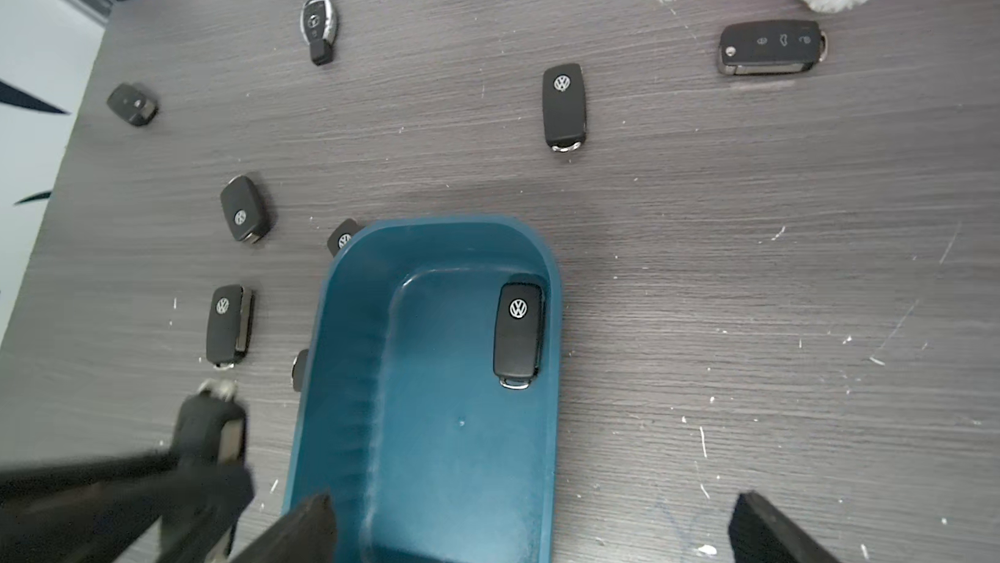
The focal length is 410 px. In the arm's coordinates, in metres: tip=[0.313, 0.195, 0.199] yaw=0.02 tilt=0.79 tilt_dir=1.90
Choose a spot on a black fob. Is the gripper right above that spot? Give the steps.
Black fob: at (242, 205)
Spot straight below the gripper: (631, 442)
Error right in the picture ≈ -0.356 m
Error up in the picture ≈ 0.191 m
Picture right, in the arm's axes = (cos(yaw), sin(yaw)) = (cos(0.02), sin(0.02)) = (1.000, 0.020)
Picture up, in the arm's axes = (-sin(yaw), cos(yaw)) = (-0.020, 1.000)
Move = error right · picture right + error up · picture up = -0.356 · (1.000, 0.020) + 0.191 · (-0.020, 1.000) = (-0.360, 0.184) m
Goal = tip + move = (0.313, 0.195) + (-0.360, 0.184) = (-0.047, 0.379) m
Length of the move = √((-0.360)² + 0.184²) = 0.404 m
Lined up (within 0.02 m)? 0.404 ≥ 0.02, so no
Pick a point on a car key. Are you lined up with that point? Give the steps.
Car key: at (764, 47)
Spot straight below the gripper: (631, 442)
Error right in the picture ≈ 0.107 m
Error up in the picture ≈ 0.252 m
Picture right, in the arm's axes = (cos(yaw), sin(yaw)) = (cos(0.02), sin(0.02)) = (1.000, 0.020)
Picture up, in the arm's axes = (-sin(yaw), cos(yaw)) = (-0.020, 1.000)
Move = error right · picture right + error up · picture up = 0.107 · (1.000, 0.020) + 0.252 · (-0.020, 1.000) = (0.102, 0.254) m
Goal = tip + move = (0.313, 0.195) + (0.102, 0.254) = (0.415, 0.449) m
Length of the move = √(0.102² + 0.254²) = 0.274 m
Lined up (within 0.02 m)? 0.274 ≥ 0.02, so no
